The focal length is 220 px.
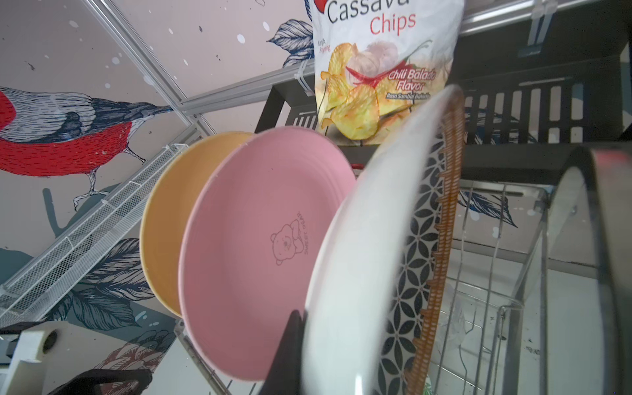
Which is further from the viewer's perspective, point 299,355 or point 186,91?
point 186,91

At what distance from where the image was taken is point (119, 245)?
58.1 cm

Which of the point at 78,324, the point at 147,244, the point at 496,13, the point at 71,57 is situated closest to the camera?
the point at 147,244

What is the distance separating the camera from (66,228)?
504 millimetres

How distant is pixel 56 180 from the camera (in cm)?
48.5

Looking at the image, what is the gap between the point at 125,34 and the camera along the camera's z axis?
1.719ft

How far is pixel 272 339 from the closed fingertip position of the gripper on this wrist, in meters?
0.115

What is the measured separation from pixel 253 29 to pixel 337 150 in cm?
33.9

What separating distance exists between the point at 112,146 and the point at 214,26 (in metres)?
0.383

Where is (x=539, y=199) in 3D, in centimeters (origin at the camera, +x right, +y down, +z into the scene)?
(18.6, 0.4, 18.3)

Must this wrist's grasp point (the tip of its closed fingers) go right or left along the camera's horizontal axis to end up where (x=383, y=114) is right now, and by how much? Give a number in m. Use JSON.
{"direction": "right", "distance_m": 0.073}

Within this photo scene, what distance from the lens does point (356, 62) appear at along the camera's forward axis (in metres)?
0.241

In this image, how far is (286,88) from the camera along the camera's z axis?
1.262ft

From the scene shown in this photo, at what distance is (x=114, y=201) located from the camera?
0.531m

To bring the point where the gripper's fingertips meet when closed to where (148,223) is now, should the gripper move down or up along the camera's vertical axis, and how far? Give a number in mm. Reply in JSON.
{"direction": "up", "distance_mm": 28}

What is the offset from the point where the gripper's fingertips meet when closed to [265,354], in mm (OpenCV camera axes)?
(-38, 68, 80)

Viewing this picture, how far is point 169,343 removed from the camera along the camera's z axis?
0.700 m

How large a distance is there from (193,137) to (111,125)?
0.182 metres

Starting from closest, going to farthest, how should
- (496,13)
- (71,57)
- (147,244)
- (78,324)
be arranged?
1. (147,244)
2. (496,13)
3. (71,57)
4. (78,324)

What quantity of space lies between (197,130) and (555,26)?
0.747 meters

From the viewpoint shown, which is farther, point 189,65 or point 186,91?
point 186,91

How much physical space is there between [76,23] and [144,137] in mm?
243

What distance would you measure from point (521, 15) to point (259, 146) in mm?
258

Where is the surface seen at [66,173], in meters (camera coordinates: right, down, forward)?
(-0.556, -0.043, 0.496)

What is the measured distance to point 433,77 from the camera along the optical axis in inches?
8.31

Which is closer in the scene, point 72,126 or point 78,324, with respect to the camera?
point 72,126

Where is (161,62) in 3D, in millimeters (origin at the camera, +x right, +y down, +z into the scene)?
(-397, -319, 571)
